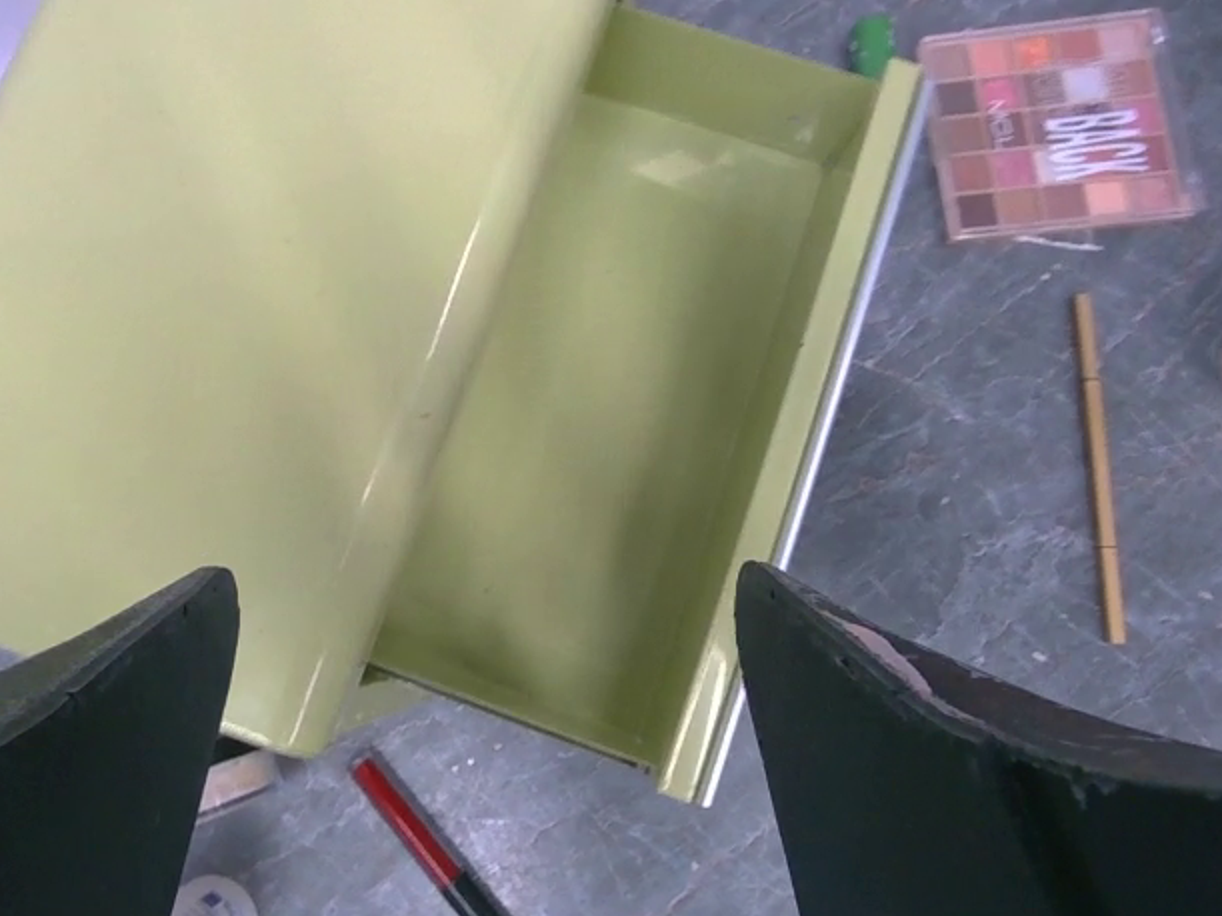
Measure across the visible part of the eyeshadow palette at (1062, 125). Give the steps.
Real span ≈ 10.2 cm
Opposite edges: (931, 142), (1167, 113)
Span in the image = √((1167 − 931)² + (142 − 113)²) = 238 px
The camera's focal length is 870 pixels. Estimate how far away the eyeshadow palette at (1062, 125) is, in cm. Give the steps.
Distance = focal length × real span / span in the image = 870 × 10.2 / 238 = 37.3 cm
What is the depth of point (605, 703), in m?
0.305
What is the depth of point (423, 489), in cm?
23.6
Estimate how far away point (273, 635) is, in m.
0.215
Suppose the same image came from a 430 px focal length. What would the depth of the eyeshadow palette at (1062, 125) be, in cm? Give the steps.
Distance = focal length × real span / span in the image = 430 × 10.2 / 238 = 18.4 cm
